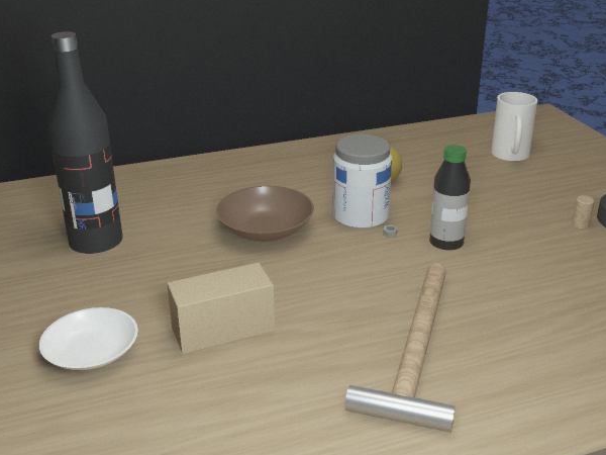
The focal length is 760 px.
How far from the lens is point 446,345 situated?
90.0cm

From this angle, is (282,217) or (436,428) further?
(282,217)

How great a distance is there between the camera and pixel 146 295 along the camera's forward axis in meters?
0.992

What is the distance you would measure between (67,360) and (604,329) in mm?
635

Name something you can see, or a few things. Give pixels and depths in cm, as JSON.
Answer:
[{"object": "bowl", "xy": [265, 212], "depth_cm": 116.6}, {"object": "mug", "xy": [513, 125], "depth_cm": 129.9}, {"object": "bottle", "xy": [450, 200], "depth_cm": 104.0}, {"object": "jar", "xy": [362, 181], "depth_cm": 108.6}]

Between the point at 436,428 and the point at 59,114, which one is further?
the point at 59,114

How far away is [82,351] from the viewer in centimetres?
89.1

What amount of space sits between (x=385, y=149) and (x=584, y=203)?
0.302 meters

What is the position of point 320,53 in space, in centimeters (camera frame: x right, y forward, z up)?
(3.9, 165.8, 38.1)

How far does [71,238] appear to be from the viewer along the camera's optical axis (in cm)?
107.8

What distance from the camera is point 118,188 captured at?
49.22 inches

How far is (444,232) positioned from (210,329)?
37.0 cm

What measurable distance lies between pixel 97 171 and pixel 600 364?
0.674 meters

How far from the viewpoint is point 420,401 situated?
0.782 metres

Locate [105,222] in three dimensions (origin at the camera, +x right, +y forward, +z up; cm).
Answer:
(-27.4, 106.6, 0.7)

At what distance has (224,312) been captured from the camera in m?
0.885

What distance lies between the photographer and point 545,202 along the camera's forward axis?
119.8 cm
